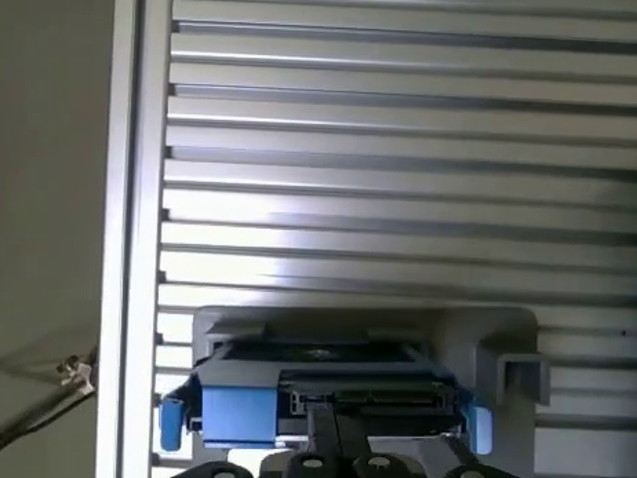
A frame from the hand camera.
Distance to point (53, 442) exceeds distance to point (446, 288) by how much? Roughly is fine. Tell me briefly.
About 80 cm further away.
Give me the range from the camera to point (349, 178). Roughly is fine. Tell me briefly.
It's about 35 cm away.
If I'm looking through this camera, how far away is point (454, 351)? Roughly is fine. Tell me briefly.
I'd say 34 cm.
